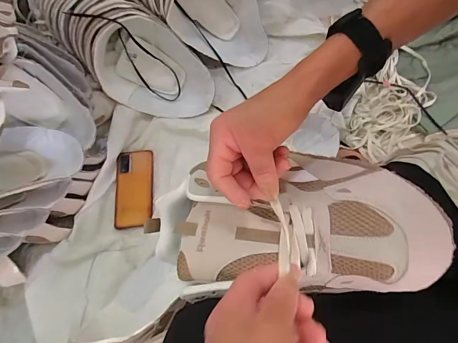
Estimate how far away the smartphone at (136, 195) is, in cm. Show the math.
Edge pixels: (134, 151), (133, 228)
Actual size parallel to the image plane ≈ 16.4 cm
Size in pixels = √((134 - 133)² + (228 - 151)²) = 77 px
Focal length ≈ 320 px
Depth = focal length · actual size / size in pixels = 320 · 16.4 / 77 = 68.2 cm
